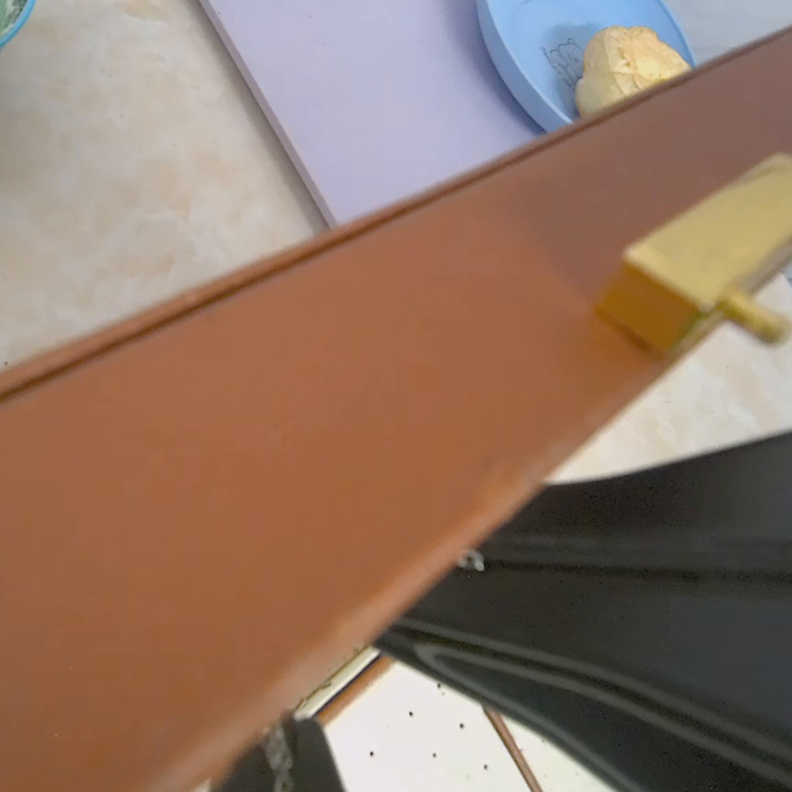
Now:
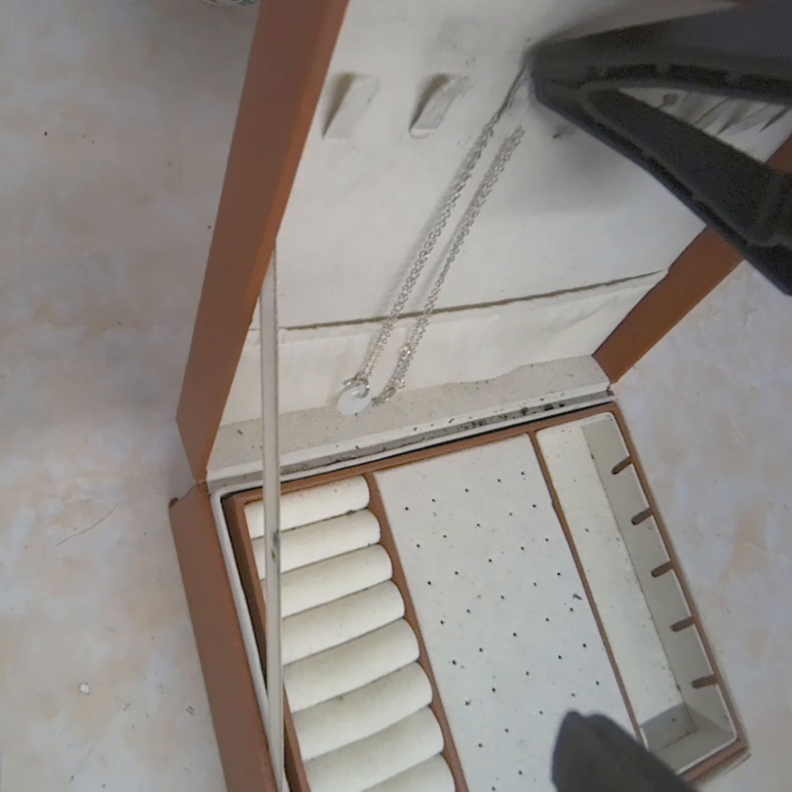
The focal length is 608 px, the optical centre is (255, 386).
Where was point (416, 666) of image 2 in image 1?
out of view
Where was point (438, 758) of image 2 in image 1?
out of view
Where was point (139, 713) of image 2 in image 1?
out of view
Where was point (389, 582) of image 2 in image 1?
out of view
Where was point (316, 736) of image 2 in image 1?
out of view
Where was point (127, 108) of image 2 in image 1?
out of view
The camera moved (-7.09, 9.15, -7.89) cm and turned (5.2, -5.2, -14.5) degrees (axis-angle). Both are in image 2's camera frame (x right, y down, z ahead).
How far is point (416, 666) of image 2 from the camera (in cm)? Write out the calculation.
Same point in image 1: out of view, so can't triangulate
Estimated depth ≈ 22.8 cm
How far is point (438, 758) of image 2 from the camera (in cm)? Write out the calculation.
Same point in image 1: out of view, so can't triangulate
Estimated depth ≈ 22.3 cm
